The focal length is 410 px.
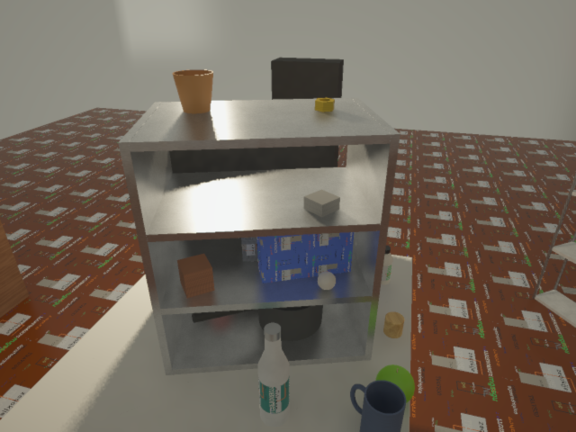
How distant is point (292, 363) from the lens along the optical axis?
3.083 feet

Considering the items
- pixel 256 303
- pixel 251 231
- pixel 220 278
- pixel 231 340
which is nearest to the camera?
pixel 251 231

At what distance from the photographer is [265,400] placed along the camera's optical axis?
2.555ft

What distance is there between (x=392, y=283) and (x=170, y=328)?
25.74 inches

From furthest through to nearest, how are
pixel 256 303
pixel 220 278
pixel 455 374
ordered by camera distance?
pixel 455 374 > pixel 220 278 > pixel 256 303

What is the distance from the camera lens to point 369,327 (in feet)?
2.981

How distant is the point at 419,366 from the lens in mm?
1824

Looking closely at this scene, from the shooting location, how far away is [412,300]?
7.318ft

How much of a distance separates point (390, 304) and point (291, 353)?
338mm

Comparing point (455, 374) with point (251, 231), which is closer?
point (251, 231)

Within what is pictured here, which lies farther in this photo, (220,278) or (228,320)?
(228,320)

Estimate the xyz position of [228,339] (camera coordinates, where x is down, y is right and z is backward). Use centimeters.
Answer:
(30.3, -14.7, -99.5)

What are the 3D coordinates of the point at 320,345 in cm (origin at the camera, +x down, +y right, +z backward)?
(31.1, 7.9, -97.9)

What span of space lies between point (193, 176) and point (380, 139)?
0.490 meters

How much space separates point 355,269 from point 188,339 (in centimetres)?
44.1

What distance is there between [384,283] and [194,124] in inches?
29.23

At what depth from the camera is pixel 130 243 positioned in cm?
276.2

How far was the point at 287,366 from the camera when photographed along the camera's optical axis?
2.495 feet

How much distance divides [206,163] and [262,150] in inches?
6.49

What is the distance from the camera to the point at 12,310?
7.090 feet

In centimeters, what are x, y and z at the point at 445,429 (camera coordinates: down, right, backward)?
(81.9, 60.5, -155.5)

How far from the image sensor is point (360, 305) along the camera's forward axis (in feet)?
3.184
